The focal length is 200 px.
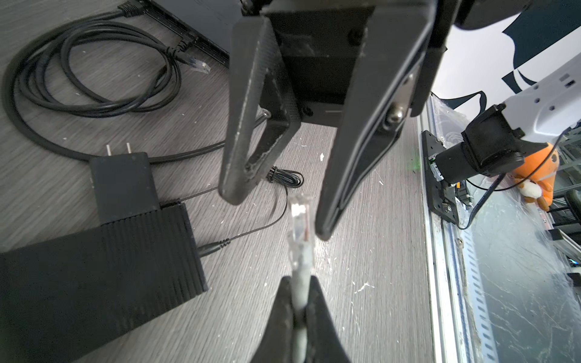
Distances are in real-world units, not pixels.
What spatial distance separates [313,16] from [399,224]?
0.307m

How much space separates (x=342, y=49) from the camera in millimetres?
94

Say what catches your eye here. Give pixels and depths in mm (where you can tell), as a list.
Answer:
- grey cable (300, 292)
- power adapter (122, 185): 150 mm
- plug (300, 220)
- switch (94, 267): 126 mm

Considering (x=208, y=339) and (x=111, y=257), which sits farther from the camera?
(x=208, y=339)

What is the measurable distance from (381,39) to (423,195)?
0.382 m

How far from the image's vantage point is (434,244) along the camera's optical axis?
13.19 inches

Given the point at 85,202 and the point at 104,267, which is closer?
the point at 104,267

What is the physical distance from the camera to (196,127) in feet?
0.735

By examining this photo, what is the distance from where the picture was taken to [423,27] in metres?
0.066

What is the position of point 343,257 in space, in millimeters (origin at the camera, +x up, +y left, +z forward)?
(-95, -56, 244)

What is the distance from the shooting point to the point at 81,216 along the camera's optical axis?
0.152 m

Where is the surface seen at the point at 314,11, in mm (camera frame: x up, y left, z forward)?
(63, -7, 84)

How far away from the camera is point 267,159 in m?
0.110

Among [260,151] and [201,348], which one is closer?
[260,151]

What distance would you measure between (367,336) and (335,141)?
236mm

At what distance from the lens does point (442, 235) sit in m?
0.355

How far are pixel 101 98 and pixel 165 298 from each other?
0.580 feet

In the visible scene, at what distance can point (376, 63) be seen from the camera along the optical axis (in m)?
0.070
